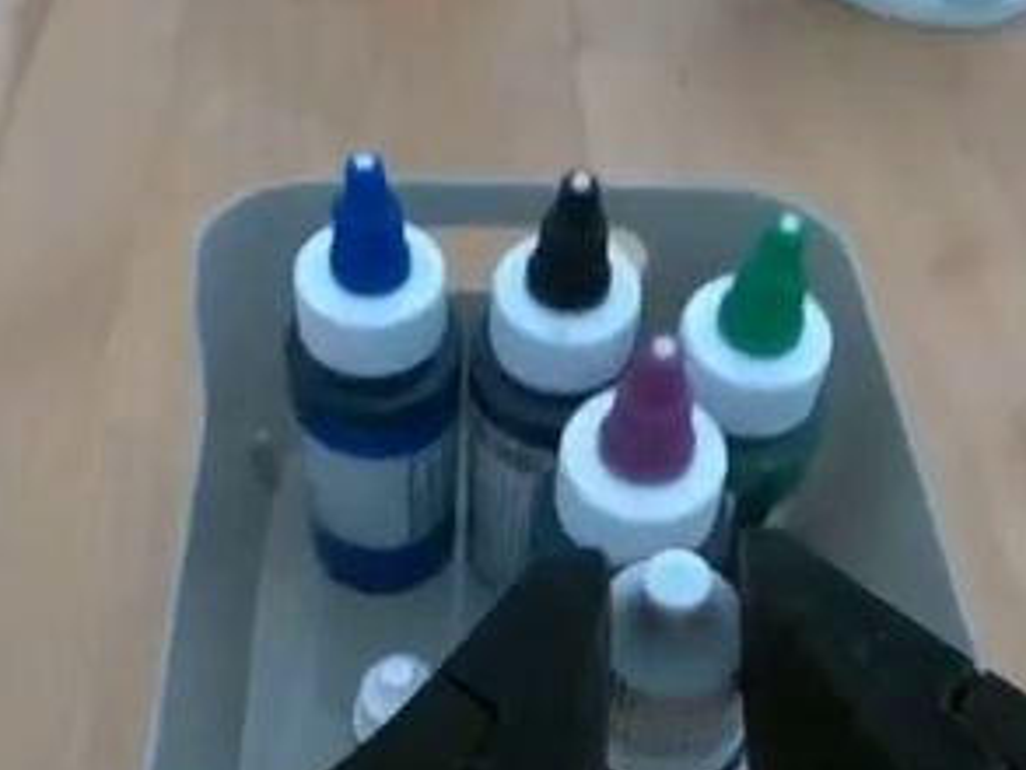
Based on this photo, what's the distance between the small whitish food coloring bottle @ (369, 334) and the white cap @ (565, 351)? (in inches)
about 1.3 inches
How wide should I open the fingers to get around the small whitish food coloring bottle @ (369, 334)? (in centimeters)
about 3.2 centimeters
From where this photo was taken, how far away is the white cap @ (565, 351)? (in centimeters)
about 19.8 centimeters
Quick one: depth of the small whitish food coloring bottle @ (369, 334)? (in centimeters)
about 19.8 centimeters
